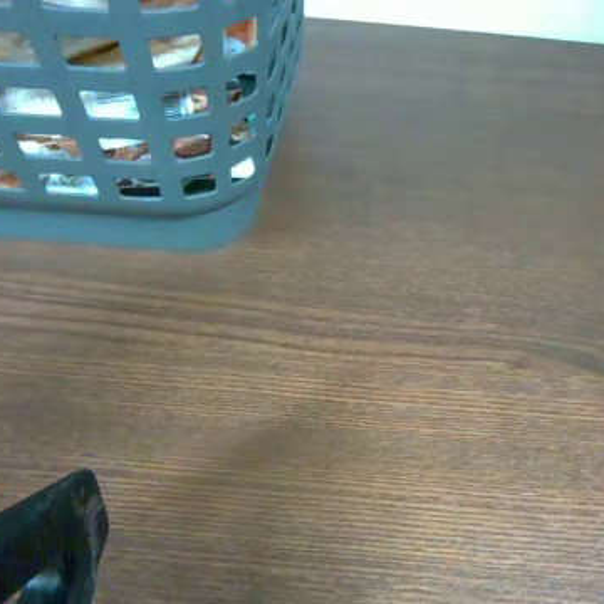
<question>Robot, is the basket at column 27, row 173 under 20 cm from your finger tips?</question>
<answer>No</answer>
